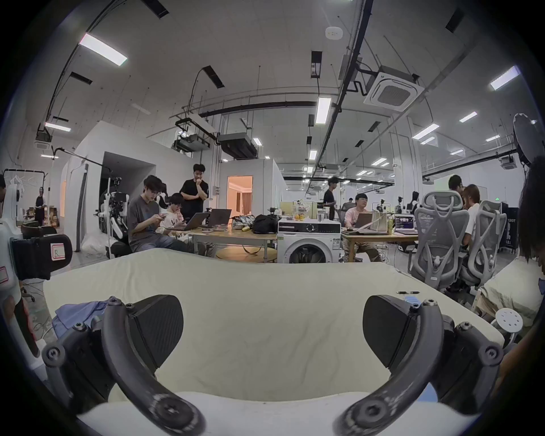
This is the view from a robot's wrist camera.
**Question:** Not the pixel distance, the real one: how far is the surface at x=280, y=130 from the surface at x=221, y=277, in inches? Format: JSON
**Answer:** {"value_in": 317.6}

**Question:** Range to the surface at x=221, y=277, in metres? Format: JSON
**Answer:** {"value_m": 0.824}

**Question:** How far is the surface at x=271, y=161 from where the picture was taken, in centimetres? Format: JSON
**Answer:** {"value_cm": 648.1}

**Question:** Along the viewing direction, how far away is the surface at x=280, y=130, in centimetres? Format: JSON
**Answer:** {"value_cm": 733.1}

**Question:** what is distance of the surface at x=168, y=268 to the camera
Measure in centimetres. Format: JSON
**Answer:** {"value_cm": 83.3}

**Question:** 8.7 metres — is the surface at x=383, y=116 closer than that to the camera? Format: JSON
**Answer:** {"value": true}

